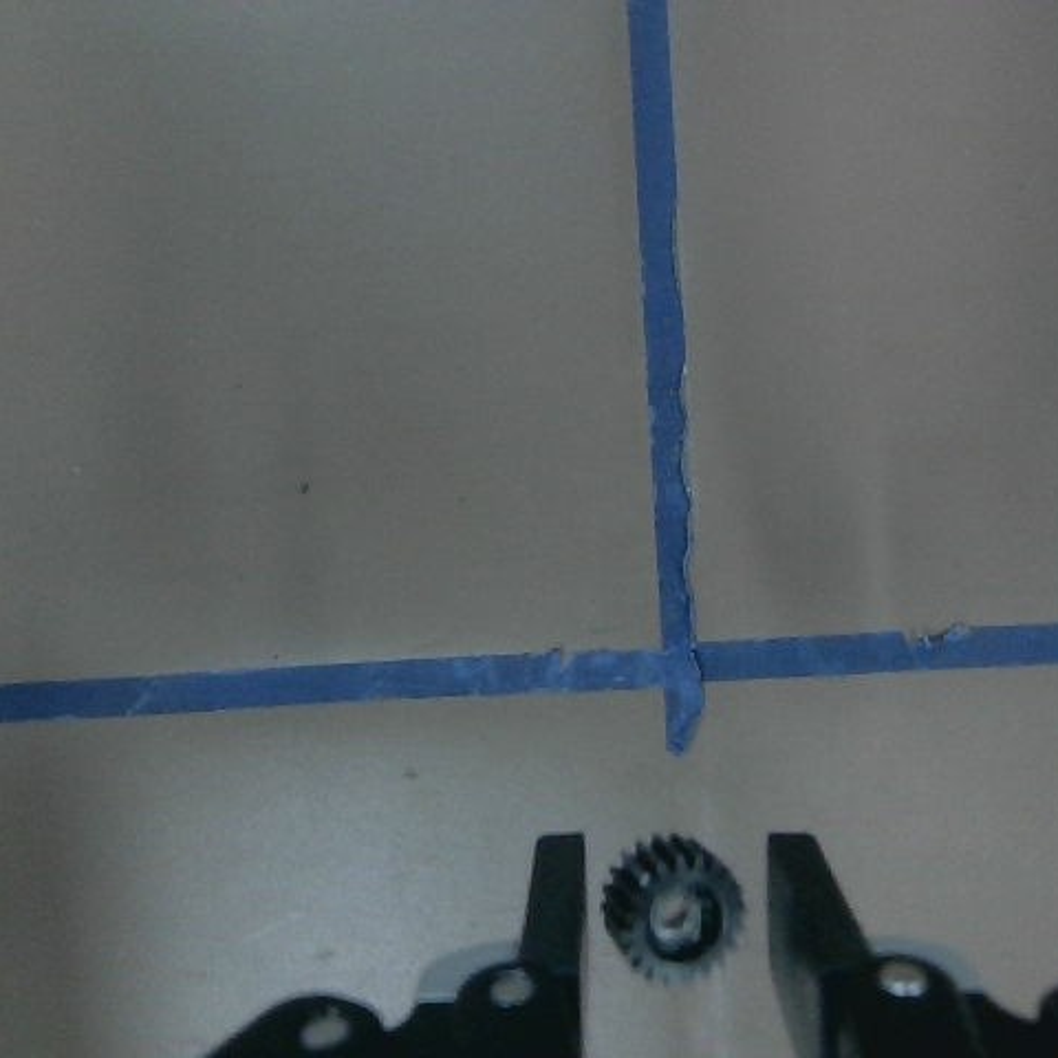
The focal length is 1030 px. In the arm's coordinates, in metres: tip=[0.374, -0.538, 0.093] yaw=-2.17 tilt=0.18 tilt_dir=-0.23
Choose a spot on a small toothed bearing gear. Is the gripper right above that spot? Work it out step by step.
Small toothed bearing gear: at (675, 907)
Spot straight below the gripper: (675, 898)
Gap right in the image ≈ 0.000 m
Gap up in the image ≈ 0.000 m
Image right, in the arm's axes = (cos(yaw), sin(yaw)) = (cos(-2.17), sin(-2.17)) = (-0.564, -0.826)
Image up, in the arm's axes = (-sin(yaw), cos(yaw)) = (0.826, -0.564)
Move = gap right × image right + gap up × image up = 0.000 × (-0.564, -0.826) + 0.000 × (0.826, -0.564) = (0.000, 0.000) m
Goal = tip + move = (0.374, -0.538) + (0.000, 0.000) = (0.374, -0.538) m
Distance to move = √(0.000² + 0.000²) = 0.000 m
Lined up (within 0.02 m)? 0.000 < 0.02, so yes
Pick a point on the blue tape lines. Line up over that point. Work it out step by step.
Blue tape lines: at (653, 329)
Spot straight below the gripper: (675, 898)
Gap right in the image ≈ -0.002 m
Gap up in the image ≈ 0.113 m
Image right, in the arm's axes = (cos(yaw), sin(yaw)) = (cos(-2.17), sin(-2.17)) = (-0.564, -0.826)
Image up, in the arm's axes = (-sin(yaw), cos(yaw)) = (0.826, -0.564)
Move = gap right × image right + gap up × image up = -0.002 × (-0.564, -0.826) + 0.113 × (0.826, -0.564) = (0.094, -0.062) m
Goal = tip + move = (0.374, -0.538) + (0.094, -0.062) = (0.468, -0.600) m
Distance to move = √(0.094² + (-0.062)²) = 0.113 m
Lined up before the move (within 0.02 m)? 0.113 ≥ 0.02, so no
